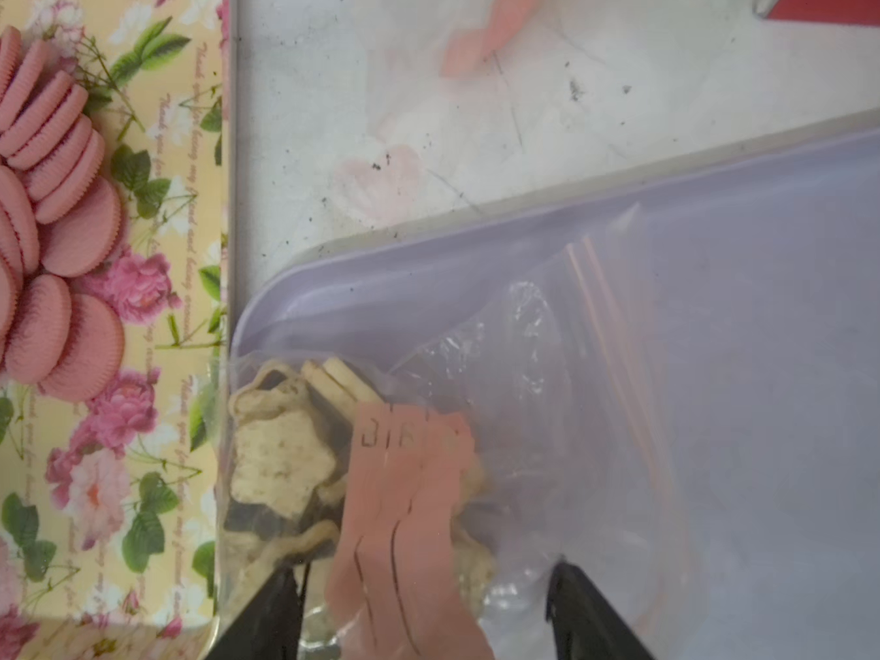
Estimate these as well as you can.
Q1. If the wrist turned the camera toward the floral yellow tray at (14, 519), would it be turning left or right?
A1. left

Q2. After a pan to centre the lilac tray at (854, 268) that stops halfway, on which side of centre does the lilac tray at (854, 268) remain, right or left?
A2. right

